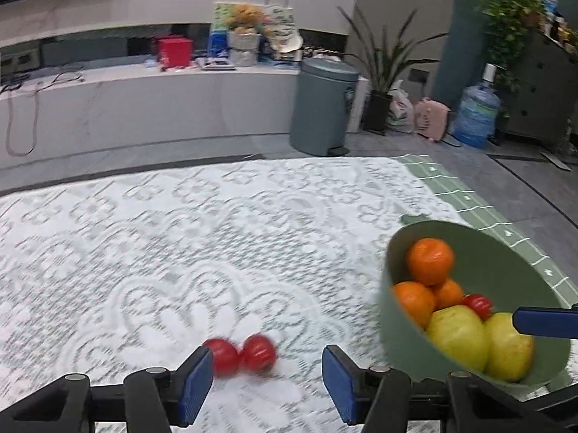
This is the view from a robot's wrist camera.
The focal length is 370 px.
<question>Against the grey bin near 327,85, is the green bowl near 490,269 nearer to or farther from the camera? Pick closer or farther.
1. closer
2. farther</question>
<answer>1</answer>
<question>If the robot picked up the grey bin near 327,85 and carried it over to the small red tomato near 258,354, would it move up or down in the image?
1. down
2. up</question>
<answer>1</answer>
<question>Should the green bowl near 490,269 be slid right or left to be centred horizontally, assuming the camera doesn't move?
1. right
2. left</question>
<answer>2</answer>
<question>Which is it for the grey bin near 327,85 to reach the small red fruit near 479,303: farther from the camera, or closer to it?
1. closer
2. farther</question>
<answer>1</answer>
<question>For a robot that picked up the small red tomato near 258,354, which way would it carry it to reach the green bowl near 490,269, left or right in the frame?
1. right
2. left</question>
<answer>1</answer>
<question>To end up at the small red fruit near 479,303, should the small red tomato near 258,354 be nudged left or right?
1. left
2. right</question>
<answer>2</answer>
<question>To drag the small red fruit near 479,303 across to the grey bin near 327,85, does it go up or down in the image?
1. down
2. up</question>
<answer>2</answer>
<question>Camera-relative depth: does the small red tomato near 258,354 move closer or farther to get to the grey bin near 327,85?
1. closer
2. farther</question>
<answer>2</answer>
